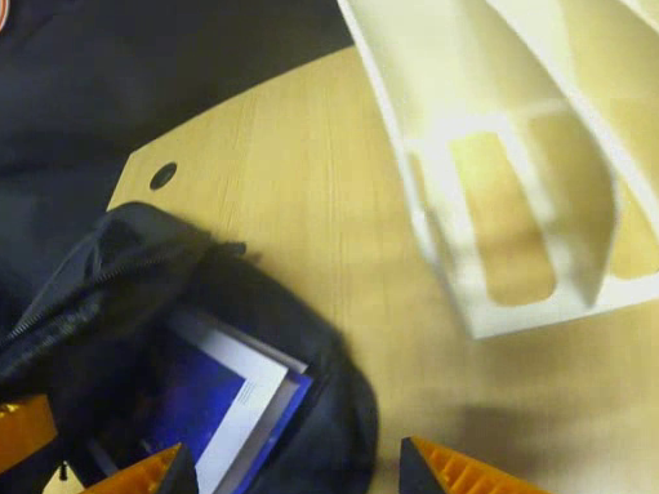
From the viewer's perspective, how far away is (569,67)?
27.8 centimetres

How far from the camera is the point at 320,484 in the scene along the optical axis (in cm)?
21.1

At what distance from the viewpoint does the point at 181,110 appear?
0.587m

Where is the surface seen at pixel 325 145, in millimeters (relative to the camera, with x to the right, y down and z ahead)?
(-2, -121, 421)

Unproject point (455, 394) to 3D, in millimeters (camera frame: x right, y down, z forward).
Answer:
(80, 99, 230)

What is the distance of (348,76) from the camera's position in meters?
0.478

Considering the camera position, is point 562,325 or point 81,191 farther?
point 81,191

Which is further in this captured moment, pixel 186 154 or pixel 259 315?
pixel 186 154

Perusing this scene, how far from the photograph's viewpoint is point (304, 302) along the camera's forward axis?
321 mm

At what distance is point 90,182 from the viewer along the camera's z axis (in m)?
0.699

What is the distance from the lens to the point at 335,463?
21.7 centimetres

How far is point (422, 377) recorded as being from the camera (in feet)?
0.809

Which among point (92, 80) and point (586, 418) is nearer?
point (586, 418)

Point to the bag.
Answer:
(112, 261)

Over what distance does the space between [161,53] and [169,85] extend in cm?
6.9

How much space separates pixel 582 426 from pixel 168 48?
61.7cm

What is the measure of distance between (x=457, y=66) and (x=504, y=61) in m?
0.041

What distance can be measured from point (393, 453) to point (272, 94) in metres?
0.506
